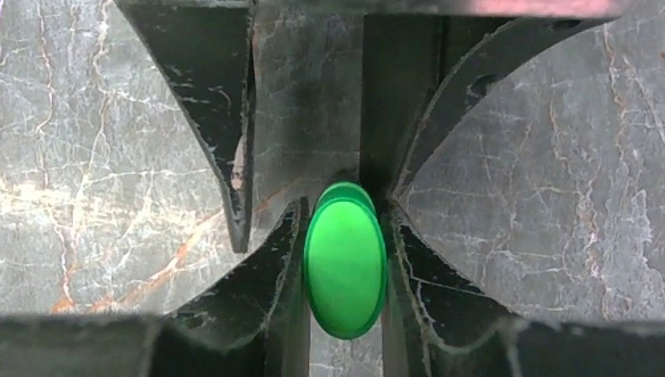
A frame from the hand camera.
Taking the spot at column 575, row 376 as the closer one, how much farther is the spot at column 171, row 136? A rough figure will do. Reply in plain English. It's 18cm deeper.
From the camera's point of view, is the spot at column 579, row 264 more than 50cm away? Answer yes or no. no
The spot at column 80, row 72 — depth? A rough figure will do. Reply in plain English. Around 21cm.
How far back from the lens is the spot at column 562, row 33? A rough figure will do. Reply in plain English. Approximately 12cm.
Is it more than 8.7cm from the camera to the spot at column 166, row 101? Answer yes or no. yes
Give me the direct distance from the spot at column 579, row 264 to the spot at column 80, row 72. A rough figure will do. Reply in plain English. Just about 20cm.
